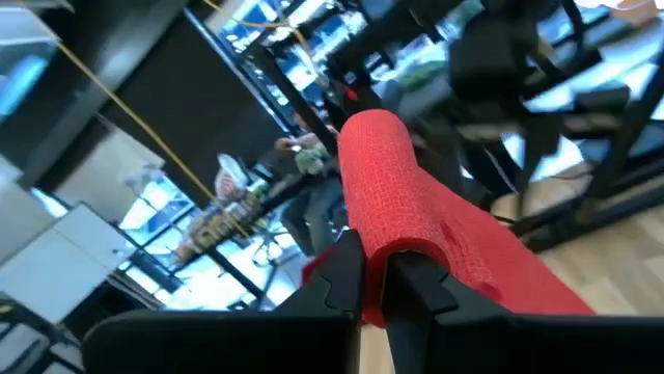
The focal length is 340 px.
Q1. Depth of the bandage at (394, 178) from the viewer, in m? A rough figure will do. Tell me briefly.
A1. The depth of the bandage at (394, 178) is 0.1 m.

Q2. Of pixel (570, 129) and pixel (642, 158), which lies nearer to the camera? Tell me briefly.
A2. In the depth comparison of pixel (570, 129) and pixel (642, 158), the closer one is pixel (570, 129).

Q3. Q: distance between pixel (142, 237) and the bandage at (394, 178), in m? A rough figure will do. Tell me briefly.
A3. A straight line from pixel (142, 237) to the bandage at (394, 178) would be 5.2 m long.

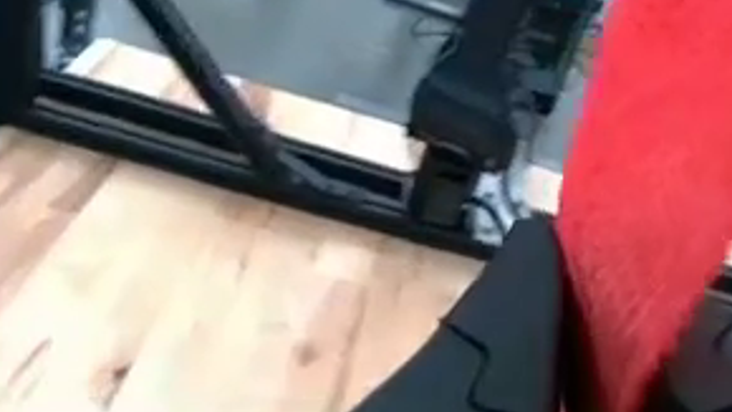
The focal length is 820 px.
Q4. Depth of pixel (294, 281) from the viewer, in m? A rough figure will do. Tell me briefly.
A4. The depth of pixel (294, 281) is 0.6 m.

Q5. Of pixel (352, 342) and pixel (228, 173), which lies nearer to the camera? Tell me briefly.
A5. In the depth comparison of pixel (352, 342) and pixel (228, 173), the closer one is pixel (352, 342).

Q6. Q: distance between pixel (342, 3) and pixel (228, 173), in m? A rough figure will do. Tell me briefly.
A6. A straight line from pixel (342, 3) to pixel (228, 173) would be 2.4 m long.

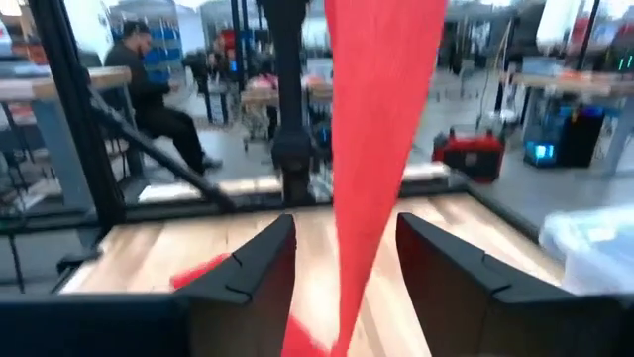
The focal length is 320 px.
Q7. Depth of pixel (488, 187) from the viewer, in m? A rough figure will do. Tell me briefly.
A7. The depth of pixel (488, 187) is 2.5 m.

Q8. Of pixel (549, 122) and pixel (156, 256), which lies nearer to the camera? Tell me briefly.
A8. In the depth comparison of pixel (549, 122) and pixel (156, 256), the closer one is pixel (156, 256).

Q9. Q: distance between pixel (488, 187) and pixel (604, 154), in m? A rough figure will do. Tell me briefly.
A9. A straight line from pixel (488, 187) to pixel (604, 154) would be 1.2 m long.

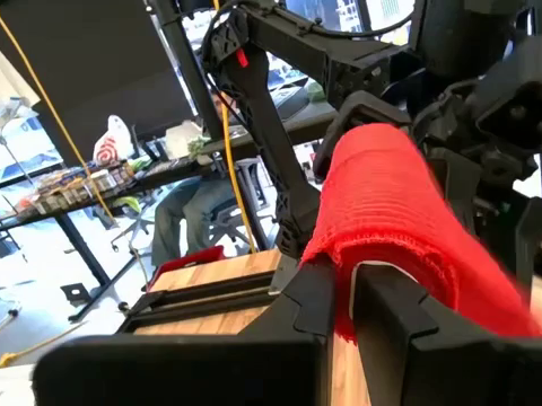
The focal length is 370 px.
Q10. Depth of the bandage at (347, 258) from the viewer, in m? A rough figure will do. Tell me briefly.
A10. The depth of the bandage at (347, 258) is 0.1 m.

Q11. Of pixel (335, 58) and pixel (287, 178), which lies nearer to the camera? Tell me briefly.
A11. In the depth comparison of pixel (335, 58) and pixel (287, 178), the closer one is pixel (335, 58).

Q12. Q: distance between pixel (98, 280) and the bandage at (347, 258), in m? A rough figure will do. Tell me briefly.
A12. A straight line from pixel (98, 280) to the bandage at (347, 258) would be 3.3 m long.

